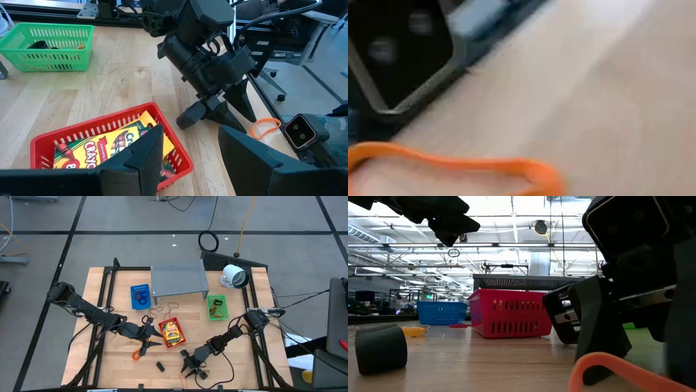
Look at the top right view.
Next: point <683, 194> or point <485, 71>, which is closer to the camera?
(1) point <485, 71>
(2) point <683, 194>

(2)

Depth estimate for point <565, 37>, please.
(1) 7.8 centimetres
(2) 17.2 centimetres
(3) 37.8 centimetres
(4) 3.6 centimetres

(2)

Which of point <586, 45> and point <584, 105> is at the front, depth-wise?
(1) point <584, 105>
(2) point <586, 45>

(1)

